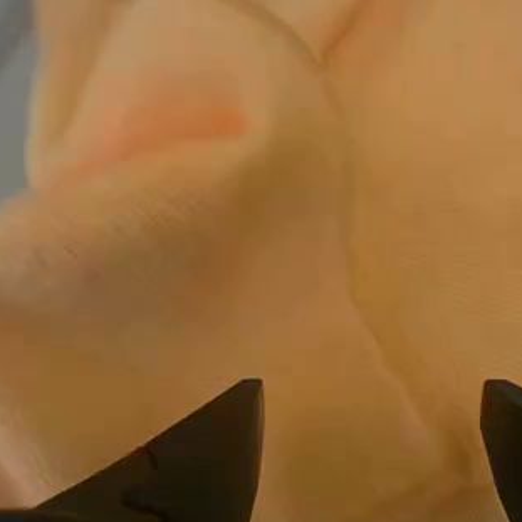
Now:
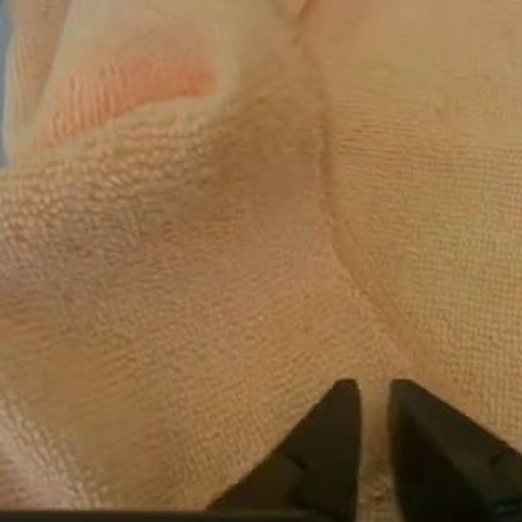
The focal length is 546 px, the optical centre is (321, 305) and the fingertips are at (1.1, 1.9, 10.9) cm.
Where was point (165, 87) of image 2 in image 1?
[195, 129]
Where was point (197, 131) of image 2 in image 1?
[226, 172]
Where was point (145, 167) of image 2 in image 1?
[171, 201]
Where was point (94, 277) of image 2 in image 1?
[112, 307]
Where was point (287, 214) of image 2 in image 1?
[303, 255]
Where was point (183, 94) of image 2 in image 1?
[214, 135]
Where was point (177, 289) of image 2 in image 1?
[191, 320]
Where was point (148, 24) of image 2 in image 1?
[183, 64]
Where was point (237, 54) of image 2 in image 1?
[269, 100]
